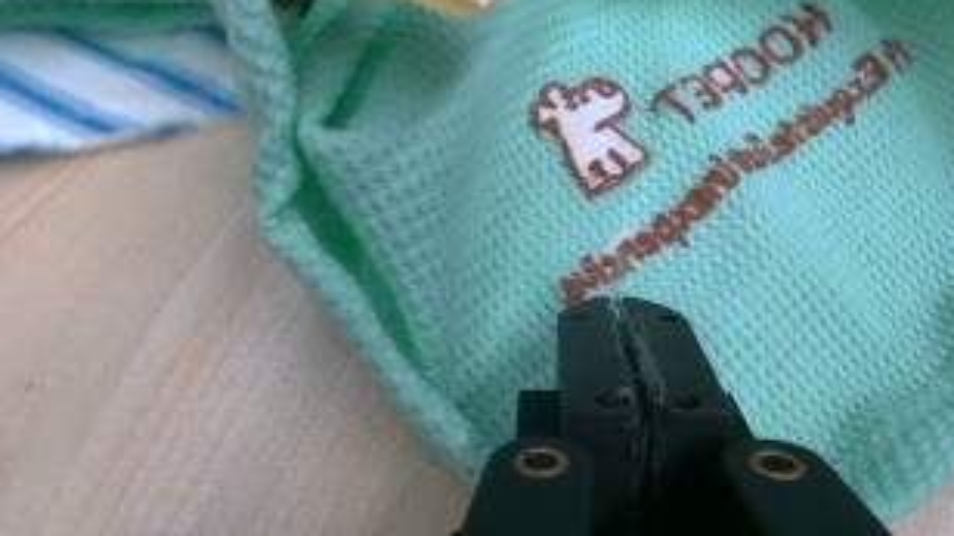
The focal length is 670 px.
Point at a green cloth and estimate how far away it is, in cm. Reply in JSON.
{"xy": [819, 134], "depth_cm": 12.1}
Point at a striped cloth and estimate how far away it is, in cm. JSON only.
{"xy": [23, 91], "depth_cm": 11.9}
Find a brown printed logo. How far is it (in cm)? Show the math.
Location: (583, 113)
Edges: (558, 83), (631, 175)
Apparent span = √((631 − 558)² + (175 − 83)²) = 117 px
Real span ≈ 2.0 cm
Depth = focal length × real span / apparent span = 670 × 2.0 / 117 = 11.5 cm
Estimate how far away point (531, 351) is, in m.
0.10
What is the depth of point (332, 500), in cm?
10.4
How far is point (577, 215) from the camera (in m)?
0.10
